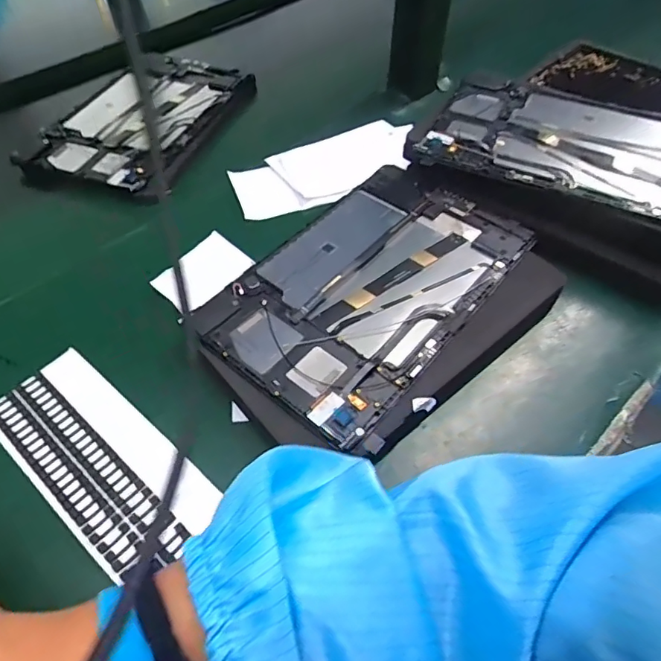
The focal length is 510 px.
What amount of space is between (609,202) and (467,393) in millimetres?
188

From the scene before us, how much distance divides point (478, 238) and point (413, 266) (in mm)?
59

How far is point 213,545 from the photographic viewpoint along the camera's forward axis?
0.656ft

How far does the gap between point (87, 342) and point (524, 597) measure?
0.320m

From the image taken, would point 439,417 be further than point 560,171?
No

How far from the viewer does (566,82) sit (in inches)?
23.30

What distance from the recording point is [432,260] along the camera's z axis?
0.388 meters

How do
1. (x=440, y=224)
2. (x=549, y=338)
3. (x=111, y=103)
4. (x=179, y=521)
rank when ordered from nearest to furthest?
(x=179, y=521) < (x=549, y=338) < (x=440, y=224) < (x=111, y=103)

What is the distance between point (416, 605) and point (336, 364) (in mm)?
164

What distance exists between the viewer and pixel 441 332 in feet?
1.128

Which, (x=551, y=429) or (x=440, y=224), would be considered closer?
(x=551, y=429)

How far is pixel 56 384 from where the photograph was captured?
0.348 meters

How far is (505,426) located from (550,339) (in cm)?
8.5

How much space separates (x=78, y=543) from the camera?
0.285 m

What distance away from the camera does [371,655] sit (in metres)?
0.183

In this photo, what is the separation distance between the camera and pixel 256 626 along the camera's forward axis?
0.181 meters

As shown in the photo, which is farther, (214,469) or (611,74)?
(611,74)

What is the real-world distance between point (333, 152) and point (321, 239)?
203 millimetres

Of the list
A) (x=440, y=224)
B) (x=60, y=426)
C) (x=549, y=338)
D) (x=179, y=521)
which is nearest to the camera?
(x=179, y=521)

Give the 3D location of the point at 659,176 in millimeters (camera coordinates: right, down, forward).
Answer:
(262, -123, 405)

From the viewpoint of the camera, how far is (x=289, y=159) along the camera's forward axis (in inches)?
23.02

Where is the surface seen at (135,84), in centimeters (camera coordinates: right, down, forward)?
(-22.6, -28.5, 58.9)

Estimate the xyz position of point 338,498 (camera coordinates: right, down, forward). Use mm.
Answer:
(3, 73, 221)
